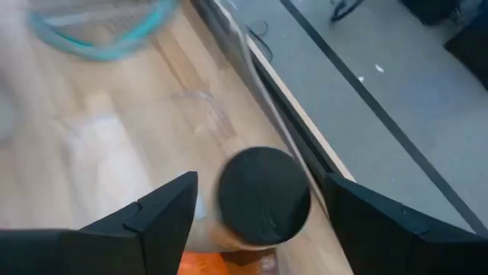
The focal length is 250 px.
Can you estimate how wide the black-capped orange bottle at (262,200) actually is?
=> 0.044 m
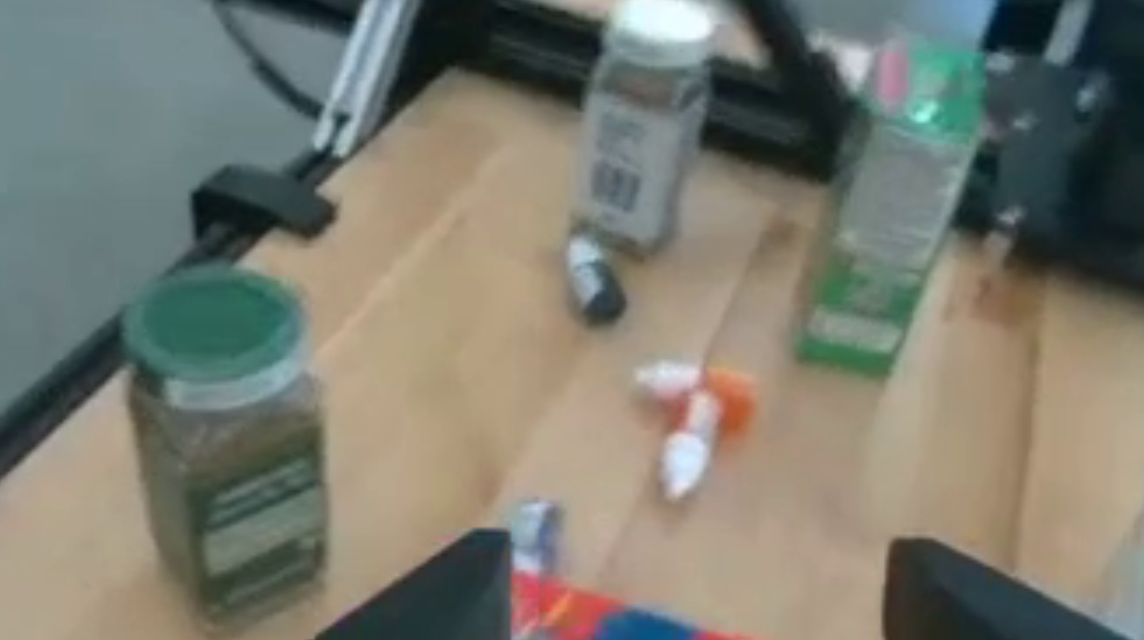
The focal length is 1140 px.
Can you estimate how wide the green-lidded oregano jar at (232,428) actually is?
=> 0.050 m
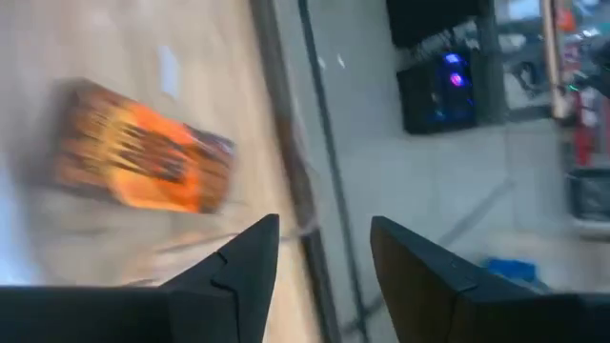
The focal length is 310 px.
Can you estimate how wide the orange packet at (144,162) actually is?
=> 0.074 m
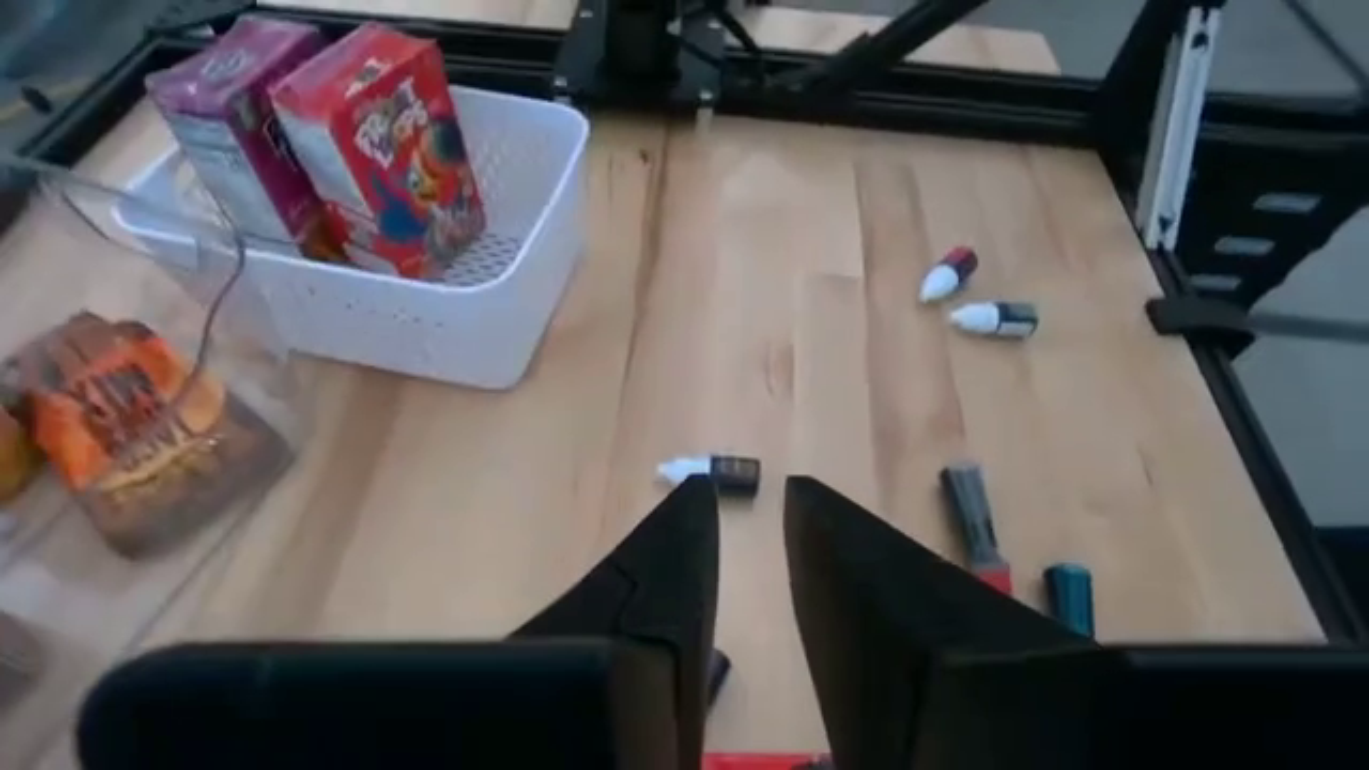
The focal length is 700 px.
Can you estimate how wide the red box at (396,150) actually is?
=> 0.080 m
